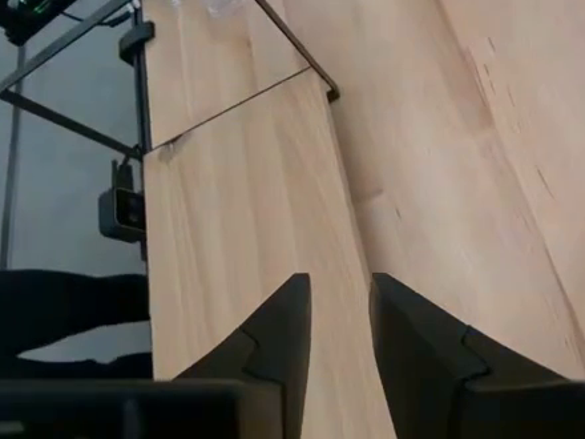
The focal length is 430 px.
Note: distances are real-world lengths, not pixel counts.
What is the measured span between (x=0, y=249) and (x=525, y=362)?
2.72 metres

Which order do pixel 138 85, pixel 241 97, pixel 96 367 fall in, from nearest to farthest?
pixel 241 97 < pixel 138 85 < pixel 96 367

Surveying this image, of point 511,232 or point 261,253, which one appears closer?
point 511,232

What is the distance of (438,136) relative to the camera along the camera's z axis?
0.33 meters

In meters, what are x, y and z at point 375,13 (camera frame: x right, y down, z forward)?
(0.075, -0.186, 0.385)

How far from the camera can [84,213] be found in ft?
6.55

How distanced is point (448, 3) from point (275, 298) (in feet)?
1.17

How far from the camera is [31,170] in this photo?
2.34 meters

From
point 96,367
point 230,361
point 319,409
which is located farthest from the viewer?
point 96,367

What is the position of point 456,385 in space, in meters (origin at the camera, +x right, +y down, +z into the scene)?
(0.024, 0.024, 0.061)

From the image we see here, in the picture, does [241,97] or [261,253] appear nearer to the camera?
[261,253]

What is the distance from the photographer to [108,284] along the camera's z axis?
42.63 inches

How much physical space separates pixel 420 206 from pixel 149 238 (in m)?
0.24

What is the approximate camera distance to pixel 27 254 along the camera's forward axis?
2143 millimetres

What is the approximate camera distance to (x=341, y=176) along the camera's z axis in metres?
0.31

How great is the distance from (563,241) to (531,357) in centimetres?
7.7

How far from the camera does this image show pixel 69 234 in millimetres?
2011

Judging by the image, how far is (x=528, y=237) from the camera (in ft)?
0.92

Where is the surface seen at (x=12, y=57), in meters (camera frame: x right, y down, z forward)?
(-1.801, -1.042, 2.804)

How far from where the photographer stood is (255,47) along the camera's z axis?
1.468 feet

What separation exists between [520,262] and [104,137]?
357mm

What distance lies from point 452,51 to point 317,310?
0.758 ft
